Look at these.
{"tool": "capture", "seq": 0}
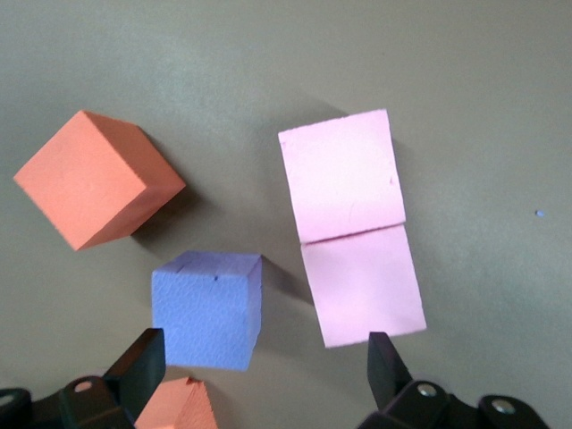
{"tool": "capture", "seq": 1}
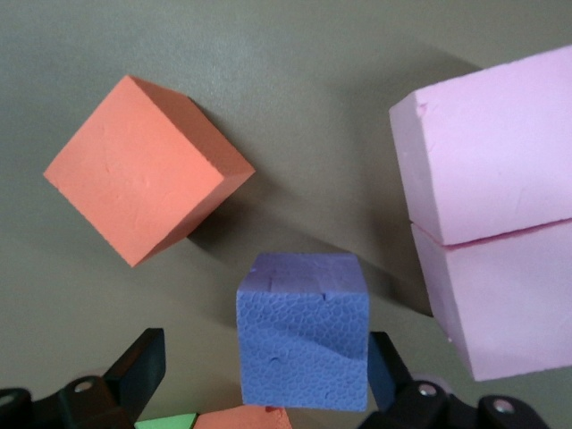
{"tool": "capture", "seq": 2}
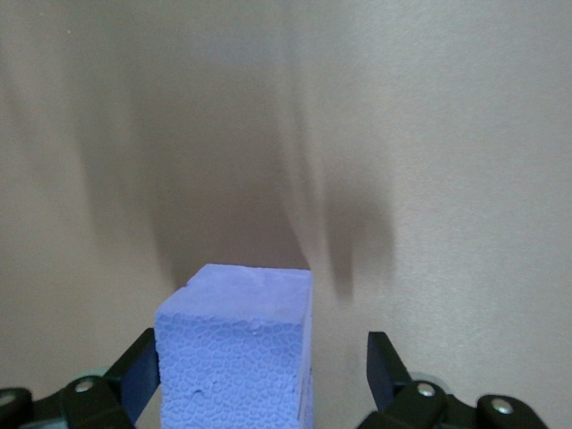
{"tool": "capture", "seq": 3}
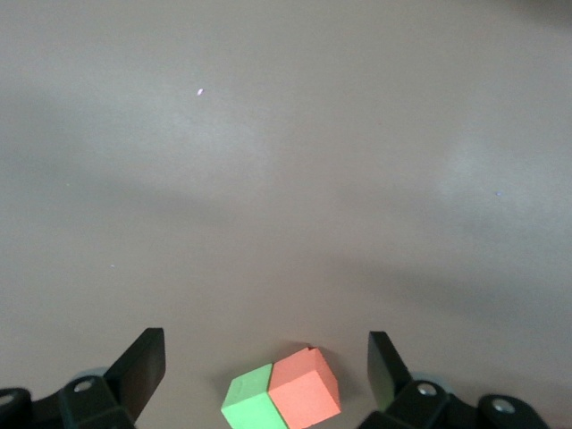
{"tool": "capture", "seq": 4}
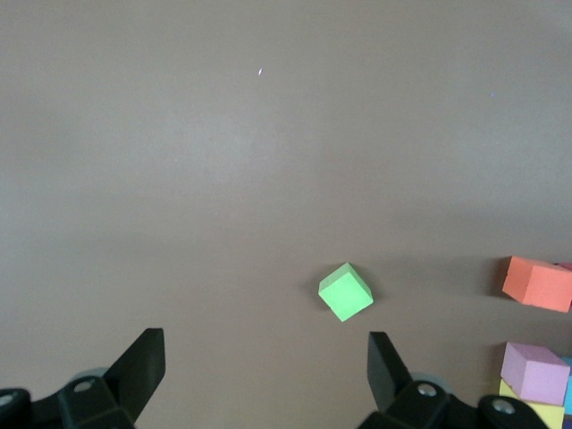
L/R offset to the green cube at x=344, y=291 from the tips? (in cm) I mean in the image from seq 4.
Right 9.5 cm

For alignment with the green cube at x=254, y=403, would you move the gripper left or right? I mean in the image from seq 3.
Left

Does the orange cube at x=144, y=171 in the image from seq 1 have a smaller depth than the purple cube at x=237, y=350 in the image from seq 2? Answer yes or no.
No

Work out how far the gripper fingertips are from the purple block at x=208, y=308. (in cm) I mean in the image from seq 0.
Approximately 5.8 cm

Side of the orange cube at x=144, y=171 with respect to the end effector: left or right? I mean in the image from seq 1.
Left

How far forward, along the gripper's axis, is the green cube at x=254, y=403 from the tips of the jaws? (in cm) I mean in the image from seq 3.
Approximately 21.3 cm

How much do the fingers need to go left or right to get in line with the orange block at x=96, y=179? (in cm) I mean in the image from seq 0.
Left 10.3 cm

